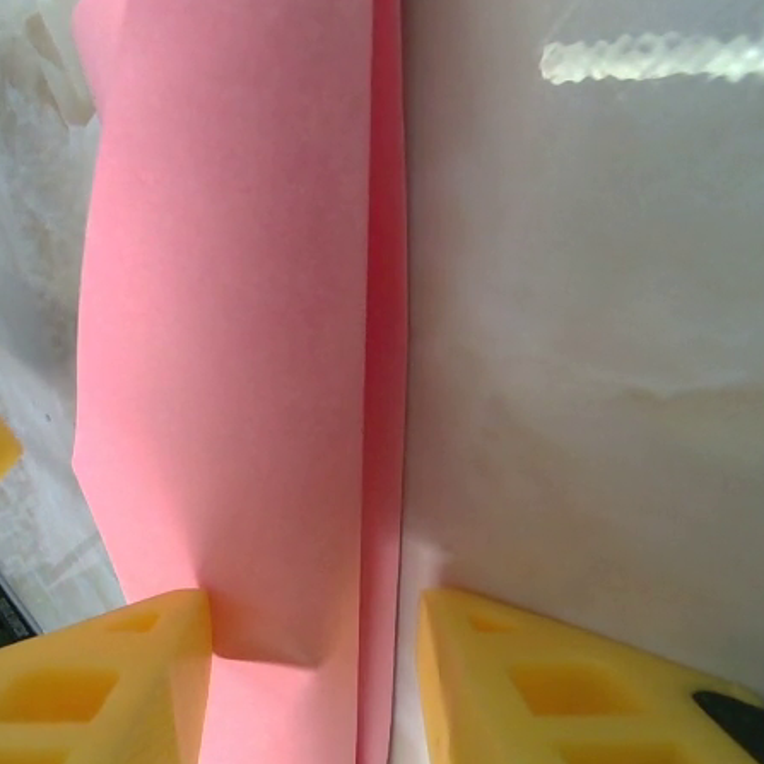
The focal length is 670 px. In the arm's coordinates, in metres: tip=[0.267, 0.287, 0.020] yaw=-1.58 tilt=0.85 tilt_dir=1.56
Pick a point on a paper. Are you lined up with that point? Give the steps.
Paper: at (245, 299)
Spot straight below the gripper: (334, 607)
Gap right in the image ~ -0.013 m
Gap up in the image ~ 0.043 m
Image right, in the arm's axes = (cos(yaw), sin(yaw)) = (cos(-1.58), sin(-1.58)) = (-0.009, -1.000)
Image up, in the arm's axes = (-sin(yaw), cos(yaw)) = (1.000, -0.009)
Move = gap right * image right + gap up * image up = -0.013 * (-0.009, -1.000) + 0.043 * (1.000, -0.009) = (0.043, 0.013) m
Target = tip + move = (0.267, 0.287) + (0.043, 0.013) = (0.310, 0.300) m
Distance to move = sqrt(0.043**2 + 0.013**2) = 0.045 m
Lined up (within 0.02 m)? 0.045 >= 0.02, so no
